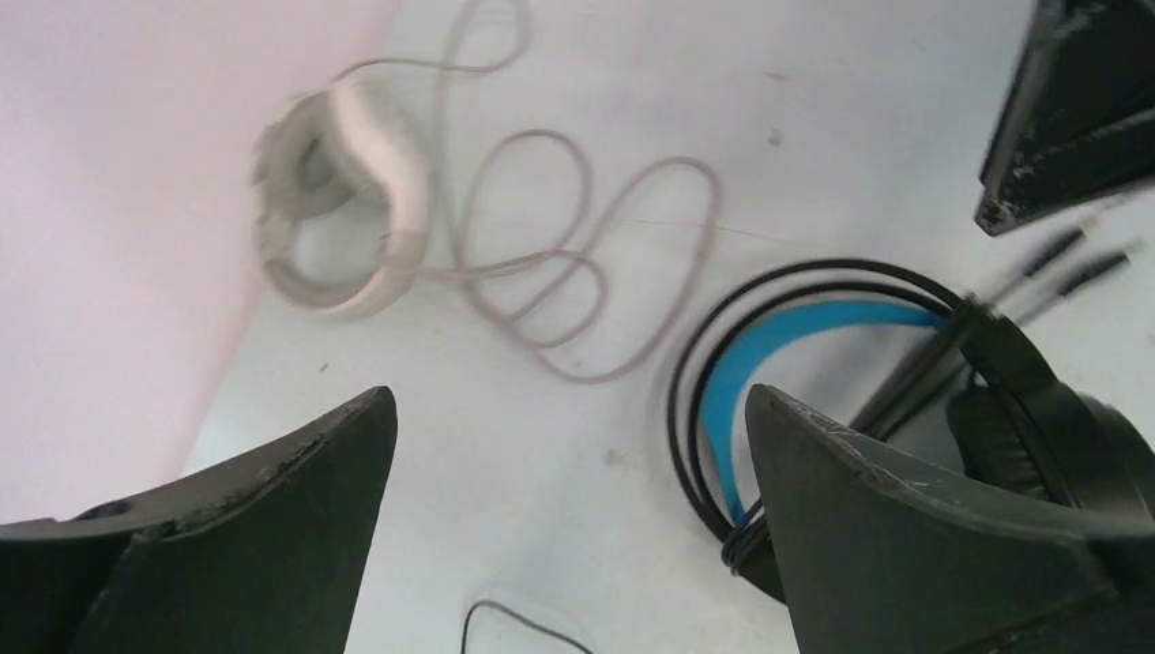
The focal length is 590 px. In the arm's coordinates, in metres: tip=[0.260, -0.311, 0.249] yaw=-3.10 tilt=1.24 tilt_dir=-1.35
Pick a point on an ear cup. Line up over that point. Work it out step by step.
Ear cup: at (1000, 463)
Spot straight below the gripper: (755, 465)
Gap right in the image ≈ 0.111 m
Gap up in the image ≈ -0.011 m
Image right, in the arm's axes = (cos(yaw), sin(yaw)) = (cos(-3.10), sin(-3.10)) = (-0.999, -0.042)
Image up, in the arm's axes = (-sin(yaw), cos(yaw)) = (0.042, -0.999)
Move = gap right × image right + gap up × image up = 0.111 × (-0.999, -0.042) + (-0.011) × (0.042, -0.999) = (-0.111, 0.006) m
Target = tip + move = (0.260, -0.311) + (-0.111, 0.006) = (0.149, -0.305) m
Distance to move = √((-0.111)² + 0.006²) = 0.111 m
Lined up already (within 0.02 m)? 0.111 ≥ 0.02, so no
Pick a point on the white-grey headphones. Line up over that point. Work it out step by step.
White-grey headphones: at (338, 150)
Spot straight below the gripper: (755, 465)
Gap right in the image ≈ -0.281 m
Gap up in the image ≈ 0.246 m
Image right, in the arm's axes = (cos(yaw), sin(yaw)) = (cos(-3.10), sin(-3.10)) = (-0.999, -0.042)
Image up, in the arm's axes = (-sin(yaw), cos(yaw)) = (0.042, -0.999)
Move = gap right × image right + gap up × image up = -0.281 × (-0.999, -0.042) + 0.246 × (0.042, -0.999) = (0.291, -0.234) m
Target = tip + move = (0.260, -0.311) + (0.291, -0.234) = (0.551, -0.545) m
Distance to move = √(0.291² + (-0.234)²) = 0.373 m
Lined up already (within 0.02 m)? 0.373 ≥ 0.02, so no
